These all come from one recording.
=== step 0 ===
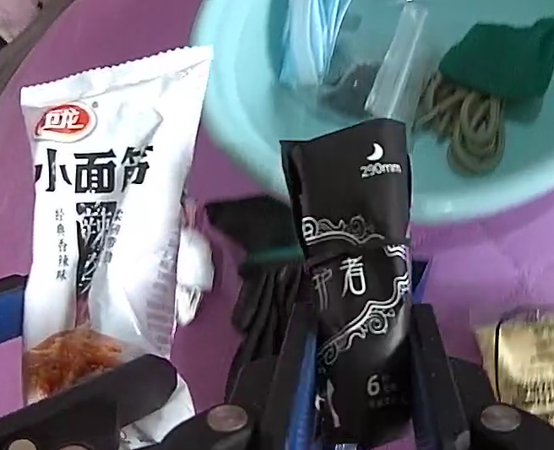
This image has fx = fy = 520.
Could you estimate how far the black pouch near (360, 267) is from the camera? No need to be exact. 4 inches
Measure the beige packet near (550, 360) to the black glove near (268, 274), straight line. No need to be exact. 6 inches
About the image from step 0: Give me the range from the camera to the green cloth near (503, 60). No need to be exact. 11 inches
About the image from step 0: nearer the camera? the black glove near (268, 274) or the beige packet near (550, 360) the beige packet
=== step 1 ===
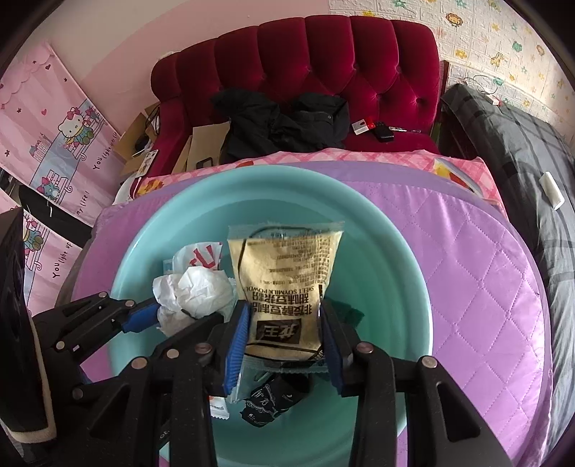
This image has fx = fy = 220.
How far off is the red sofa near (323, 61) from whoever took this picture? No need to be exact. 24 inches
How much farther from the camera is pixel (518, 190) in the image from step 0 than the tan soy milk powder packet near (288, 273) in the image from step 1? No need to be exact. 3 inches
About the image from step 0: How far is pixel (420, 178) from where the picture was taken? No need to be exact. 13 inches
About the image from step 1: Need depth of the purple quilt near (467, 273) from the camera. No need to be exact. 7 inches
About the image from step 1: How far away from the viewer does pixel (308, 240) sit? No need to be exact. 5 inches
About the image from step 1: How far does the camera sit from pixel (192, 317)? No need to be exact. 5 inches
